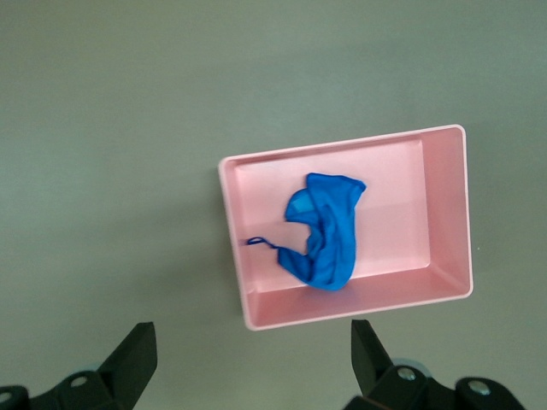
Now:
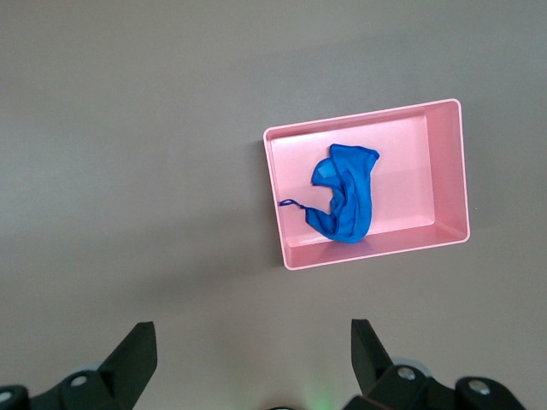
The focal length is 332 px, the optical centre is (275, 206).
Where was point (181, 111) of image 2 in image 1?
[126, 130]
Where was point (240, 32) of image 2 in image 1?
[198, 34]
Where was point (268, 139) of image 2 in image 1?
[231, 168]
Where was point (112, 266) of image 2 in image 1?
[44, 313]
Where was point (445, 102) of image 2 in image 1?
[446, 129]
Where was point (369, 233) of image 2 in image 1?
[353, 277]
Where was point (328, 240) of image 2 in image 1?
[304, 285]
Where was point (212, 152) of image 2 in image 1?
[164, 180]
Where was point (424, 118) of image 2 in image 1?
[420, 142]
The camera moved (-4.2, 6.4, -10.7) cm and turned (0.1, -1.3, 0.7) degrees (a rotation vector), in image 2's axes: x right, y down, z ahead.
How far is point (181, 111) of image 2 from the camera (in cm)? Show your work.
In image 1: (126, 130)
Lens distortion: small
Corrected for the turn = (126, 130) rotated by (-0.1, 1.3, -0.7) degrees = (134, 133)
Parallax in x = 134 - 181 = -47 px
Pixels from centre = 134 - 275 = -141 px
Depth = (focal length * move right - pixels from centre * move ahead) / parallax = (332 * (-4.2) - (-141) * (-10.7)) / (-47) = (-1394.4 - 1508.7) / (-47) = -2903.1 / (-47) = 61.8 cm
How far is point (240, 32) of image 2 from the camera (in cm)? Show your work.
In image 1: (198, 34)
Lens distortion: small
Corrected for the turn = (198, 34) rotated by (-0.1, 1.3, -0.7) degrees = (204, 37)
Parallax in x = 204 - 240 = -36 px
Pixels from centre = 204 - 275 = -71 px
Depth = (focal length * move right - pixels from centre * move ahead) / parallax = (332 * (-4.2) - (-71) * (-10.7)) / (-36) = (-1394.4 - 759.7) / (-36) = -2154.1 / (-36) = 59.8 cm
